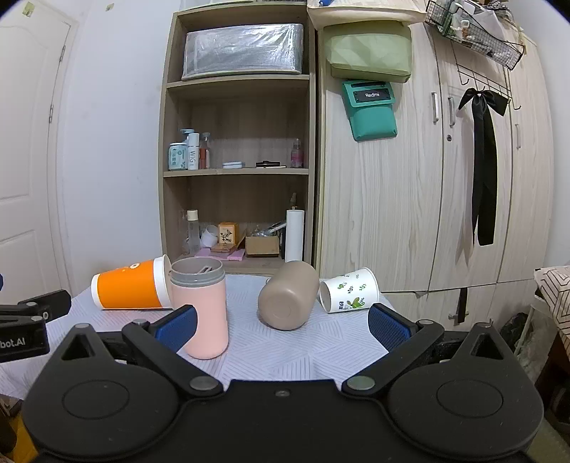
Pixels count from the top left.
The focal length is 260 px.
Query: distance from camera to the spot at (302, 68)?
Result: about 69.4 centimeters
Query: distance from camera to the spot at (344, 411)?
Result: about 4.8 centimeters
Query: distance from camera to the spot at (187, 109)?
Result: about 89.2 centimeters
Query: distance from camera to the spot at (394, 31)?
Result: about 48.5 centimeters
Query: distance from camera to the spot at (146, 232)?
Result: about 117.8 centimeters
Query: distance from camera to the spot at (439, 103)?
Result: about 62.3 centimeters
